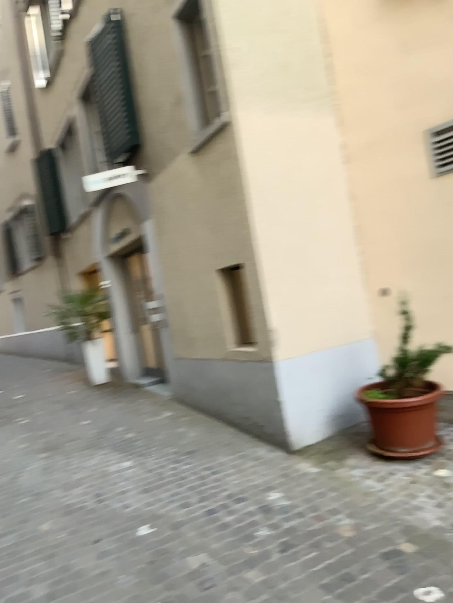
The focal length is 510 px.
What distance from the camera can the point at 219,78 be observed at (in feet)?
13.3

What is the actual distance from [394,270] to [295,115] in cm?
156

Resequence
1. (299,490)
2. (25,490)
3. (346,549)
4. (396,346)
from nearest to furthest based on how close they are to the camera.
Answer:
(346,549)
(299,490)
(25,490)
(396,346)

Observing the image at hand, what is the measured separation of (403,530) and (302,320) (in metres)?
1.83

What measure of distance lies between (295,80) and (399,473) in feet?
10.6

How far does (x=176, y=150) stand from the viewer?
4930 millimetres

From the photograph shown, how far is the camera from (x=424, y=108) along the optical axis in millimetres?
3818

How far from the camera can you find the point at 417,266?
159 inches

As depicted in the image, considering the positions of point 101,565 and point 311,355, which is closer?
point 101,565

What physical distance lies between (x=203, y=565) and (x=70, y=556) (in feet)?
2.62

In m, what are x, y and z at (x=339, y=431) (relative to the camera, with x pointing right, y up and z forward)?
(0.93, -1.09, 4.21)

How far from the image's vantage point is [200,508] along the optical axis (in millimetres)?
3186

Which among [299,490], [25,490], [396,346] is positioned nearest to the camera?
[299,490]

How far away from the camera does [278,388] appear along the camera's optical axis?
3.94 meters

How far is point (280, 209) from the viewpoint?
13.6ft

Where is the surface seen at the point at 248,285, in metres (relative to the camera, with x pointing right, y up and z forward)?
(0.17, 0.12, 4.19)

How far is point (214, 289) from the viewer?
4.69m

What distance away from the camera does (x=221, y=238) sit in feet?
14.4

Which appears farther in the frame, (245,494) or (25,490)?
(25,490)

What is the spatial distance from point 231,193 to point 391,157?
132cm

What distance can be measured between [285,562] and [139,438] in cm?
248

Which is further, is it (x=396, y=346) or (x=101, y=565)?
(x=396, y=346)

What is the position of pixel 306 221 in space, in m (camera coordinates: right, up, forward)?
(0.67, 0.66, 4.27)
